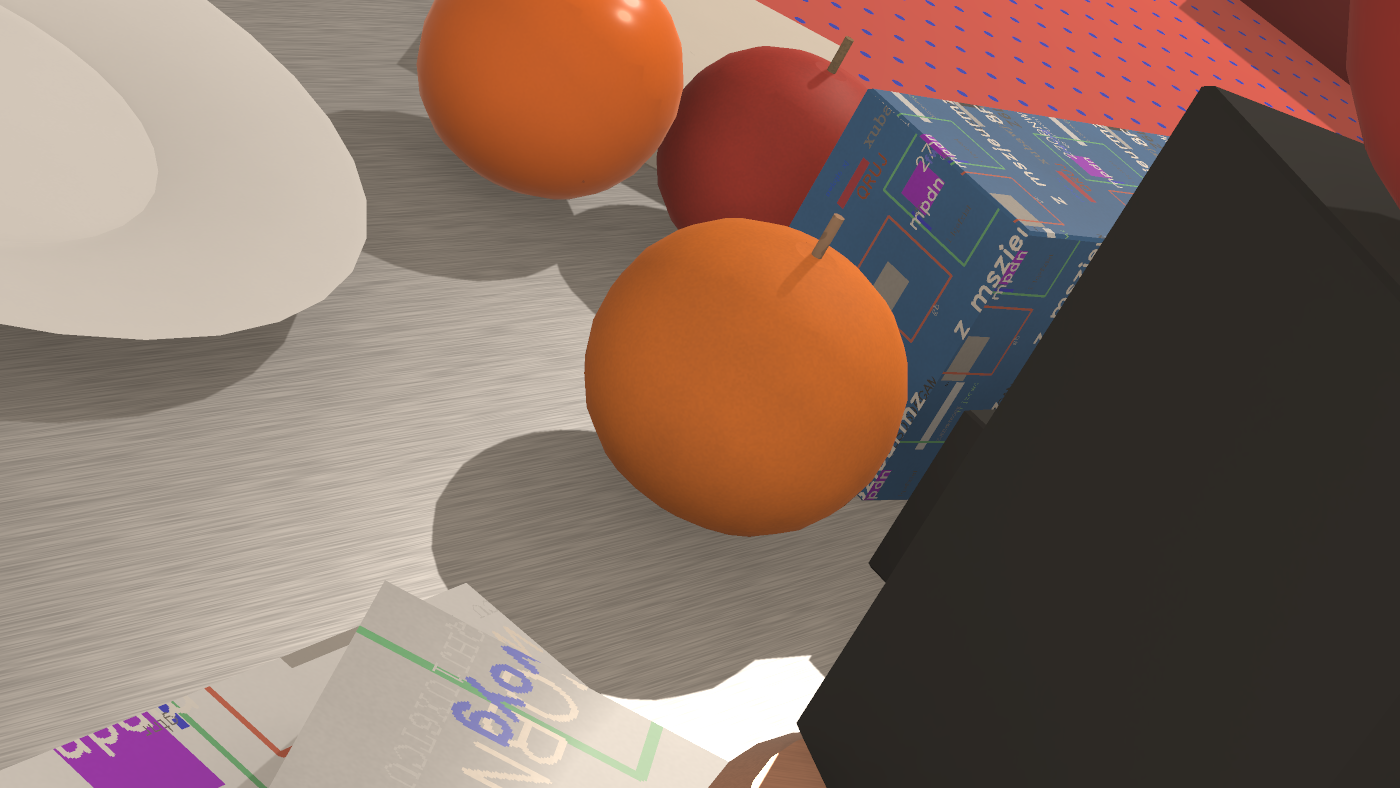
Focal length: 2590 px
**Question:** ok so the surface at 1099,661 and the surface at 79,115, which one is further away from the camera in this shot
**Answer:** Of the two, the surface at 1099,661 and the surface at 79,115, the farther is the surface at 79,115.

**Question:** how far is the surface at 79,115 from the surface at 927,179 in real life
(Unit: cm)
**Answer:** The 3D distance between the surface at 927,179 and the surface at 79,115 comes to 19.5 centimetres.

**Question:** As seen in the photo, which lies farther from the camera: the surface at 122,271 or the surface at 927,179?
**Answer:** Comparing how far the surface at 122,271 and the surface at 927,179 are from the camera, the farther is the surface at 927,179.

